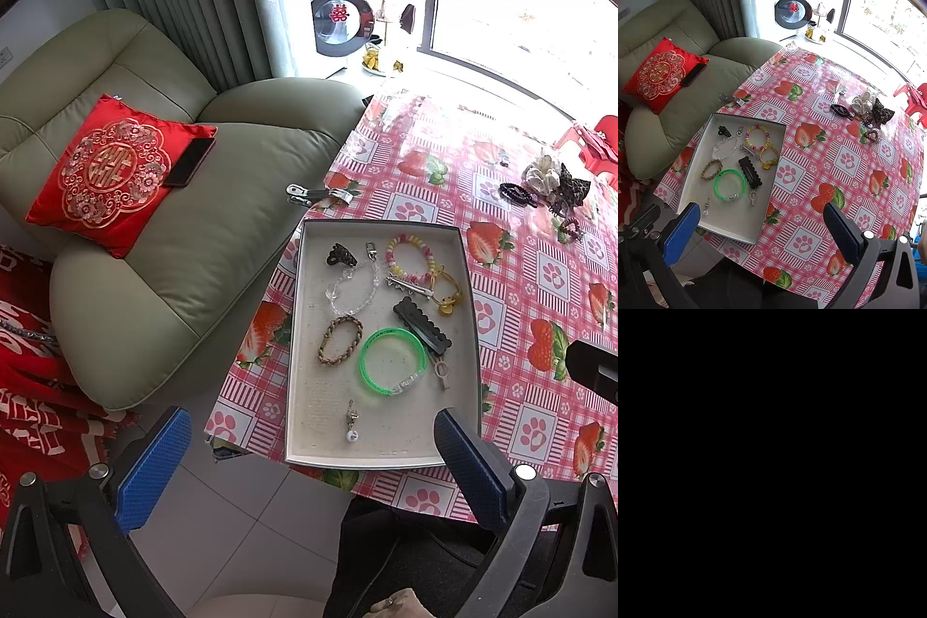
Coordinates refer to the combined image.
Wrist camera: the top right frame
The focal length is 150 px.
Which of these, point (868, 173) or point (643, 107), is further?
point (643, 107)

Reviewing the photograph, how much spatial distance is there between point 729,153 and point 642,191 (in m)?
0.795

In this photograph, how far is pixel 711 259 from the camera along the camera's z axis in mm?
712

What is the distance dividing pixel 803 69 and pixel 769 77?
5.71 inches

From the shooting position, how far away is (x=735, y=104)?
43.0cm

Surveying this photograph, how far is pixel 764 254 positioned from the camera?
28.8cm

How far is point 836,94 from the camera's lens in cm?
45.0

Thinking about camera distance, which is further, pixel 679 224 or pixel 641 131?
pixel 641 131

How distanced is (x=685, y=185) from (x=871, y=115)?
61.9cm

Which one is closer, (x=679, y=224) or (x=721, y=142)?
(x=679, y=224)

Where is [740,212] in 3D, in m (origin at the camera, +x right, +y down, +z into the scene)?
(-0.073, 0.135, 0.317)

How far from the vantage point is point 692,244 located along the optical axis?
0.743 m

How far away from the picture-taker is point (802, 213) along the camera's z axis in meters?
0.322

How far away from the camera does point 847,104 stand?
437 millimetres

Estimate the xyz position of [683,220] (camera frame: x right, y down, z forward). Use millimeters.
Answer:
(-62, 46, 81)

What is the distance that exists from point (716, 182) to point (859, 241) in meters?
0.333

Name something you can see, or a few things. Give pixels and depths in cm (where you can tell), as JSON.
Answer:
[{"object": "black hair clip", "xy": [750, 172], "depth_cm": 34.4}, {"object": "red chair", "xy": [919, 102]}, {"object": "metal clip", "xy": [731, 99], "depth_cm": 44.0}, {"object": "green bangle", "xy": [730, 184]}, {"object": "shallow white tray", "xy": [689, 188], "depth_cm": 33.0}]

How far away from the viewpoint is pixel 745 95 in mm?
445
